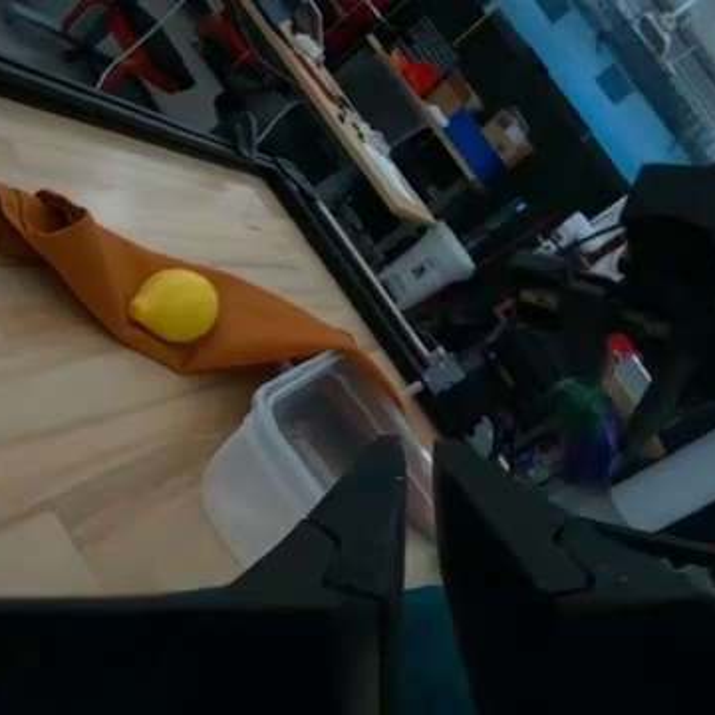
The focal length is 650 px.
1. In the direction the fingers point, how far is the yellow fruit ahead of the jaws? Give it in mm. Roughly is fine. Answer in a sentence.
It's 260 mm.
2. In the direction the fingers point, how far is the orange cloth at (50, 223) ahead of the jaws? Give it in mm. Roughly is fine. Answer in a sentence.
It's 225 mm.
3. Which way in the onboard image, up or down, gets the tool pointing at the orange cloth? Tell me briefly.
Should be up.
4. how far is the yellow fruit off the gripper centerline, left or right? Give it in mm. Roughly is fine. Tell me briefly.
Approximately 118 mm to the left.
